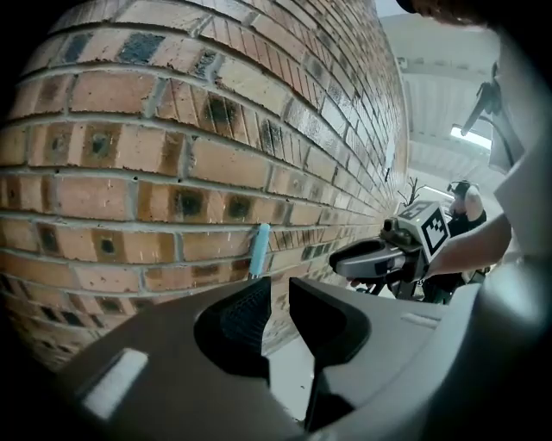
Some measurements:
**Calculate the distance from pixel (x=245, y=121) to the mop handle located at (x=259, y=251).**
208 mm.

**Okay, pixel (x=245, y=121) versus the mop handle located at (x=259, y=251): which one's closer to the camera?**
Pixel (x=245, y=121).

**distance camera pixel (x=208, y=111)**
118 mm.

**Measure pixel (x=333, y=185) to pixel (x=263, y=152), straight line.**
231 mm.

